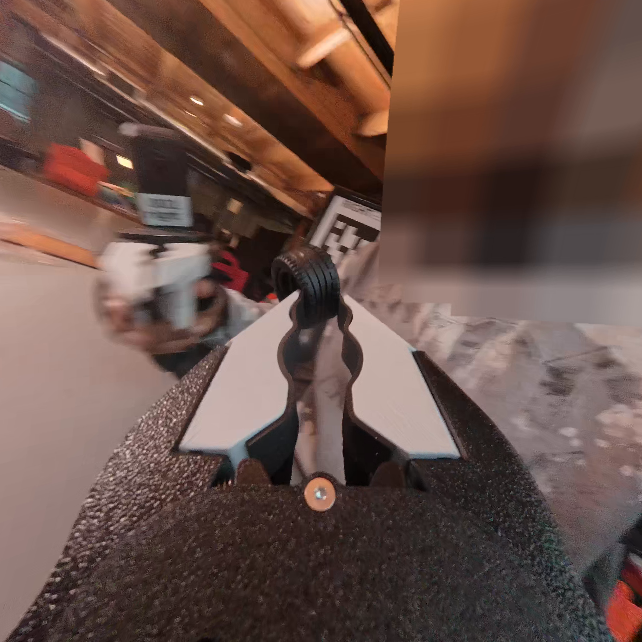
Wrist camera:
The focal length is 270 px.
Tell me the distance between the camera and the spot at (381, 42).
a) 186 in b) 97 in c) 354 in d) 674 in
b) 97 in

the depth at the spot at (293, 272)?
a) 1 in b) 5 in c) 3 in d) 2 in
b) 5 in

depth of the spot at (468, 423)
a) 3 in b) 16 in c) 9 in d) 5 in
a) 3 in

I want to know how far the spot at (167, 20) is from the camera.
a) 110 in b) 64 in c) 22 in d) 37 in
a) 110 in

So which is further, the spot at (302, 362) or the spot at (87, 444)?
a) the spot at (87, 444) b) the spot at (302, 362)
b) the spot at (302, 362)

Find the depth of the spot at (55, 526).
a) 6 in b) 11 in
a) 6 in

Kindly provide the distance between the spot at (87, 444) and the spot at (167, 20).
a) 172 in b) 300 in
a) 172 in

